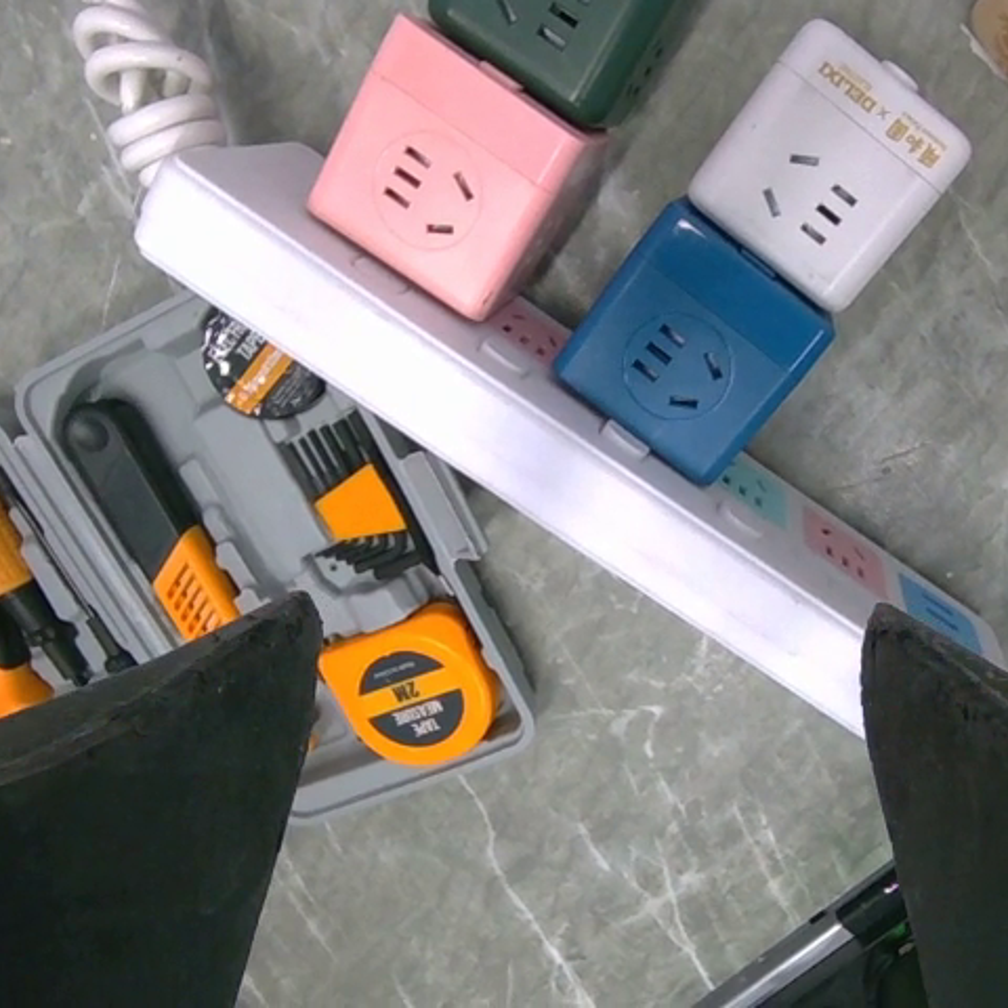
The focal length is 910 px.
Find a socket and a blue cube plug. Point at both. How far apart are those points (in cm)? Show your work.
Socket: at (836, 158), depth: about 24.0 cm
Blue cube plug: at (700, 341), depth: about 25.4 cm
Gap in the image plane: about 5.8 cm
Depth gap = 25.4 - 24.0 = 1.4 cm
Total distance = sqrt(gap in the image plane^2 + depth gap^2) = sqrt(5.8^2 + 1.4^2) = 6.0 cm
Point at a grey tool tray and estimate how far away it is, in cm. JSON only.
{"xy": [137, 366], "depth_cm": 33.3}
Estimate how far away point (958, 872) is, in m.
0.10
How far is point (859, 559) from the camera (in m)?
0.31
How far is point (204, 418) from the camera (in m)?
0.32
